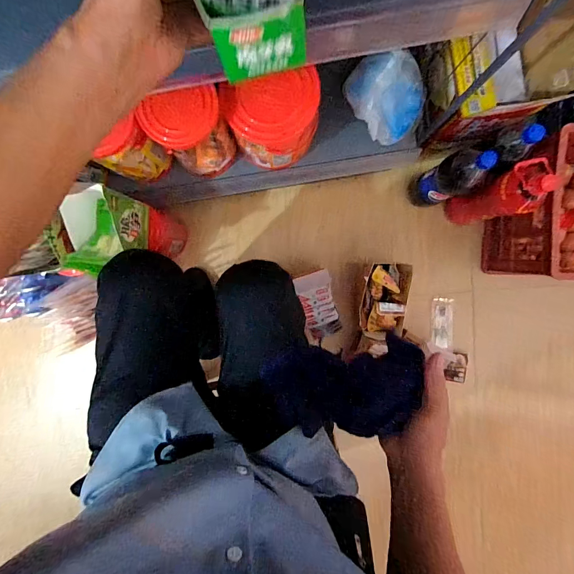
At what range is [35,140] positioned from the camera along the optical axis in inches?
8.11

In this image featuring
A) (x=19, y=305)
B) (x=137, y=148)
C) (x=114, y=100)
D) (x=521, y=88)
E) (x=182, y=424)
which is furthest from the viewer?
(x=19, y=305)

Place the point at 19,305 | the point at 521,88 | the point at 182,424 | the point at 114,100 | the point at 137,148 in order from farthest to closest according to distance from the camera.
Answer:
the point at 19,305, the point at 521,88, the point at 137,148, the point at 182,424, the point at 114,100

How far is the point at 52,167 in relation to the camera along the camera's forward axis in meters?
0.217

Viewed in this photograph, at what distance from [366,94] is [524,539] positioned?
129.3cm

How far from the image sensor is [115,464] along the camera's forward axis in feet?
1.368

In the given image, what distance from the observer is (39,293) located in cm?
72.4

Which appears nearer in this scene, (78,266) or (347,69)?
(78,266)

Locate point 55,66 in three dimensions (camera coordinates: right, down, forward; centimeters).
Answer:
(-14.5, -13.8, 20.4)

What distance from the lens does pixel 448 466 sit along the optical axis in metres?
0.973

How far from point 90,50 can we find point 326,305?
667mm

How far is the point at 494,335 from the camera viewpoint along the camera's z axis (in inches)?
36.59

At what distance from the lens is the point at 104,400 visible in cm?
44.7

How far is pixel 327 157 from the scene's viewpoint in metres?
0.745

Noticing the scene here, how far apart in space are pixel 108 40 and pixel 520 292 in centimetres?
106.0

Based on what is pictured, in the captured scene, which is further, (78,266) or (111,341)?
(78,266)

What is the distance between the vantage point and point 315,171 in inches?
30.63

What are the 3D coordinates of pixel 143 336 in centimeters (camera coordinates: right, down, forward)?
(-20.9, 7.2, 47.7)

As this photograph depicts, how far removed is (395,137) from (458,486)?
99.5cm

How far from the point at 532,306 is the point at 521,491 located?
21.36 inches

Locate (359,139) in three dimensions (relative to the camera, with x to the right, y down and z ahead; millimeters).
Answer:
(159, -323, 715)

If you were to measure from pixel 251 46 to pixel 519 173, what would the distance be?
0.600 meters

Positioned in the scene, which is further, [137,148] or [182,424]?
[137,148]
